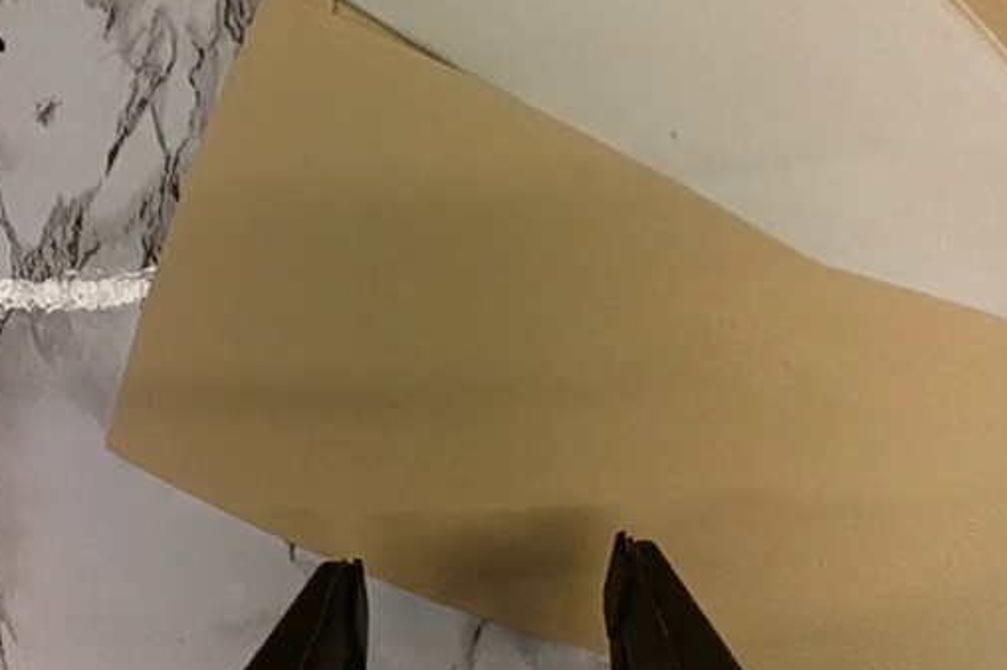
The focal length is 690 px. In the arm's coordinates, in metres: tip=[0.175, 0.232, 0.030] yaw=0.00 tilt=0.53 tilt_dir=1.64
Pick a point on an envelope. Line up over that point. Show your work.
Envelope: at (448, 343)
Spot straight below the gripper: (472, 550)
Offset right in the image ≈ -0.004 m
Offset up in the image ≈ 0.037 m
Image right, in the arm's axes = (cos(yaw), sin(yaw)) = (cos(0.00), sin(0.00)) = (1.000, 0.000)
Image up, in the arm's axes = (-sin(yaw), cos(yaw)) = (0.000, 1.000)
Move = offset right × image right + offset up × image up = -0.004 × (1.000, 0.000) + 0.037 × (0.000, 1.000) = (-0.004, 0.037) m
Target = tip + move = (0.175, 0.232) + (-0.004, 0.037) = (0.171, 0.269) m
Length of the move = √((-0.004)² + 0.037²) = 0.037 m
Lined up already (within 0.02 m)? 0.037 ≥ 0.02, so no
